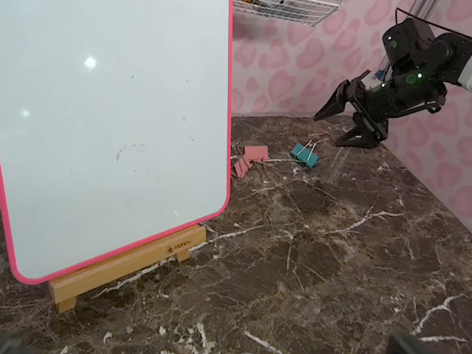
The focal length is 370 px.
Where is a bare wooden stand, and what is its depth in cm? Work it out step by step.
Location: (75, 283)
Edge pixels: (53, 298), (206, 237)
Size in the image = sqrt((206 - 53)^2 + (298 - 237)^2) = 165 px
True size ≈ 18.5 cm
Depth = focal length * true size / size in the image = 370 * 18.5 / 165 = 41.5 cm
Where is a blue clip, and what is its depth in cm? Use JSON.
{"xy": [302, 153], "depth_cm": 74.5}
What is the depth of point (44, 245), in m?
0.38
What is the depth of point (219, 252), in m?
0.53
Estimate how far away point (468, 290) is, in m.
0.59
